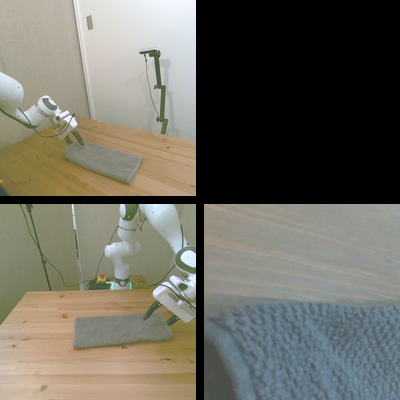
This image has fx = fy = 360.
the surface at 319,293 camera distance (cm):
17.9
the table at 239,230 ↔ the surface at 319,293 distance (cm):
5.1
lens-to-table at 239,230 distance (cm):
15.2
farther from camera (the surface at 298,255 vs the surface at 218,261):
surface at 298,255
